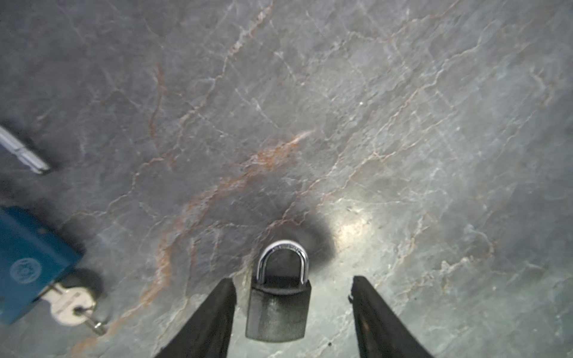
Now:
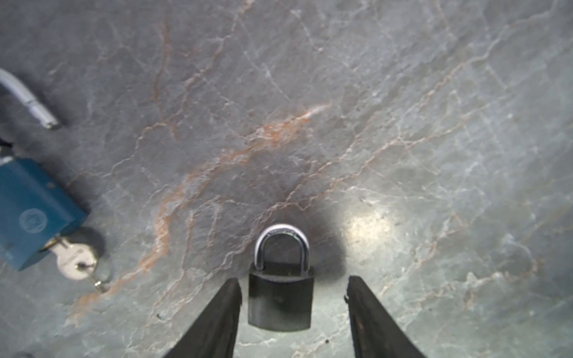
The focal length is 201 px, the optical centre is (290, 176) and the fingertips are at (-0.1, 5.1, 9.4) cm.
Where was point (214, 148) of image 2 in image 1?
[212, 177]
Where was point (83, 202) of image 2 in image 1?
[77, 243]
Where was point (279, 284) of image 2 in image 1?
[281, 296]
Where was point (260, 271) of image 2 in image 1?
[261, 285]
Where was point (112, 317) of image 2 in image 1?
out of view
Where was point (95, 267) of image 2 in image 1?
[93, 309]
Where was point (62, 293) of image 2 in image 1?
[53, 343]
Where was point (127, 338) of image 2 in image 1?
out of view
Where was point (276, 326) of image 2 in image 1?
[277, 337]
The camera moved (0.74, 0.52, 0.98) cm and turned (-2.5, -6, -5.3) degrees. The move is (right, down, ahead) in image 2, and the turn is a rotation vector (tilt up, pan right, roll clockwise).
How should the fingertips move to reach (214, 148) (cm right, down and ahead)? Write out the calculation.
In image 1: (212, 177)
Lens distortion: small
With the camera's turn undone = (212, 177) rotated by (2.5, 6, 5.3) degrees = (236, 162)
Shift in x = 236 - 214 = 22 px
Pixels from centre = 236 - 290 = -54 px
Depth = (focal length × move right - pixels from centre × move ahead) / shift = (201 × 0.74 - (-54) × 0.98) / 22 = (148.74 - (-52.92)) / 22 = 201.66 / 22 = 9.2 cm
Right of the camera = (x - centre x) × depth / focal length = (214 - 290) × 9.2 / 201 = -3.5 cm
Down from the camera = (y - centre y) × depth / focal length = (148 - 176) × 9.2 / 201 = -1.3 cm
From the fingertips = (right, down, depth) - fingertips = (-3.5, -1.3, 9.2) - (-0.1, 5.1, 9.4) = (-3.4, -6.4, -0.2) cm
Would the fingertips close on that exact spot? no
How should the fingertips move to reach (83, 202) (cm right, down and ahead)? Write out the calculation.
In image 1: (77, 243)
Lens distortion: small
With the camera's turn undone = (77, 243) rotated by (2.5, 6, 5.3) degrees = (115, 211)
Shift in x = 115 - 83 = 32 px
Pixels from centre = 115 - 290 = -175 px
Depth = (focal length × move right - pixels from centre × move ahead) / shift = (201 × 0.74 - (-175) × 0.98) / 32 = (148.74 - (-171.5)) / 32 = 320.24 / 32 = 10.0 cm
Right of the camera = (x - centre x) × depth / focal length = (83 - 290) × 10.0 / 201 = -10.3 cm
Down from the camera = (y - centre y) × depth / focal length = (202 - 176) × 10.0 / 201 = 1.3 cm
From the fingertips = (right, down, depth) - fingertips = (-10.3, 1.3, 10.0) - (-0.1, 5.1, 9.4) = (-10.2, -3.8, 0.6) cm
Would the fingertips close on that exact spot? no
